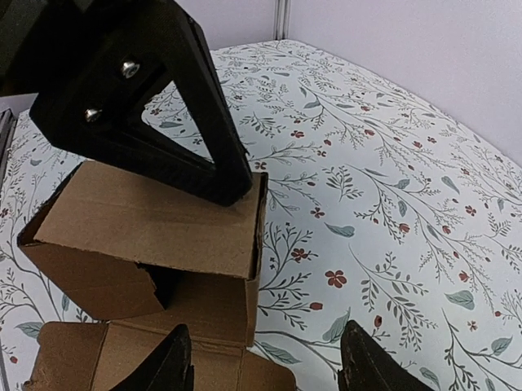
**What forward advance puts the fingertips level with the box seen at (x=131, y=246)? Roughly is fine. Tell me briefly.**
0.02 m from the fingertips.

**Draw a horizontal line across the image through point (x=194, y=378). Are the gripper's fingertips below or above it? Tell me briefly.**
In the image, the gripper's fingertips are above point (x=194, y=378).

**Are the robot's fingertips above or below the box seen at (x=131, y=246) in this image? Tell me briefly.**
In the image, the robot's fingertips are below the box seen at (x=131, y=246).

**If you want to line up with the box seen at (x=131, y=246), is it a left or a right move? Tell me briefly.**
Pretty sure it's left.

